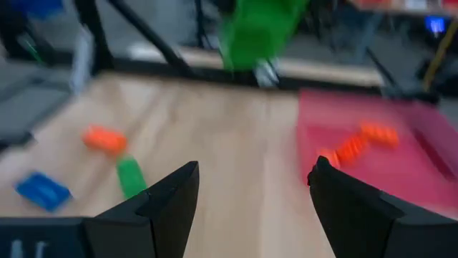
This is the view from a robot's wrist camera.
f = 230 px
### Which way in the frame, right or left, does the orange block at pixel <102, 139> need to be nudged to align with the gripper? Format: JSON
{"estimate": "right"}

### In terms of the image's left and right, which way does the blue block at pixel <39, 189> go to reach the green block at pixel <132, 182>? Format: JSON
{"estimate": "right"}

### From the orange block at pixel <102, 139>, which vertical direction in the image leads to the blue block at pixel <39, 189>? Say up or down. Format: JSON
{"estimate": "down"}

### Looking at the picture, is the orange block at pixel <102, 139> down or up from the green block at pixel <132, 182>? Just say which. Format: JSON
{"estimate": "up"}

